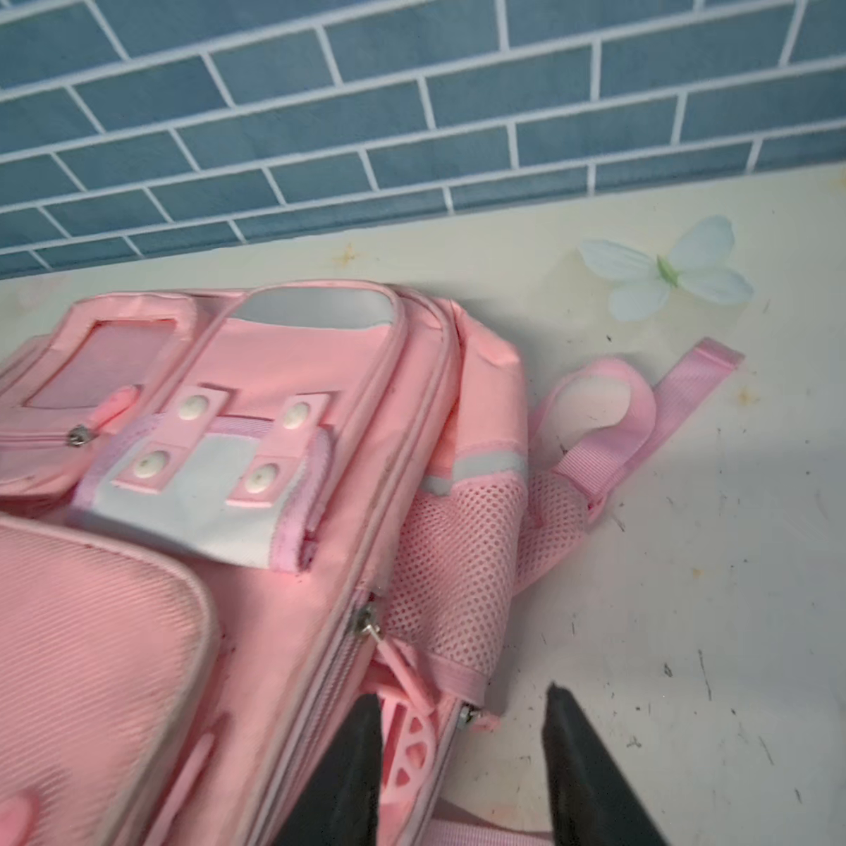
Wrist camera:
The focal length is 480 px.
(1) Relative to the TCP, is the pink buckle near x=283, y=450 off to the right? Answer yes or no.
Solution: No
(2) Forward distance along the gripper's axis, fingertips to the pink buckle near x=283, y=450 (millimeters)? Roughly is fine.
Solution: 125 millimetres
